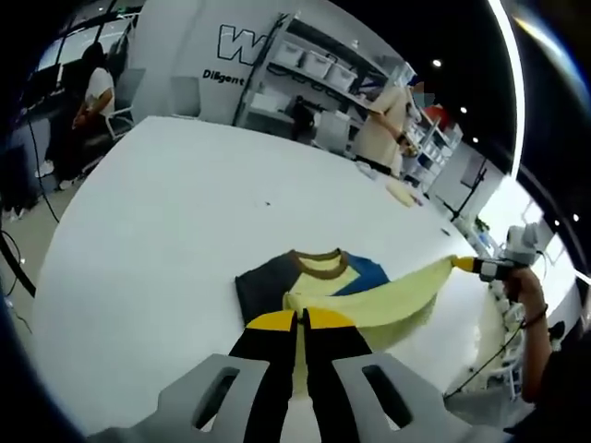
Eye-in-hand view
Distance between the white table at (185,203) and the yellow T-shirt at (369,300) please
I get 366 mm.
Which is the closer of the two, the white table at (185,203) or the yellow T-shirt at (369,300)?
The yellow T-shirt sits closer.
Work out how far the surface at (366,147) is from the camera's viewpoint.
It's about 1404 mm away.
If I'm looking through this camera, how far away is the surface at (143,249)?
Looks like 233 mm.
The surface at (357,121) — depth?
The depth is 2750 mm.
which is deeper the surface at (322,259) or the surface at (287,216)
The more distant is the surface at (287,216).
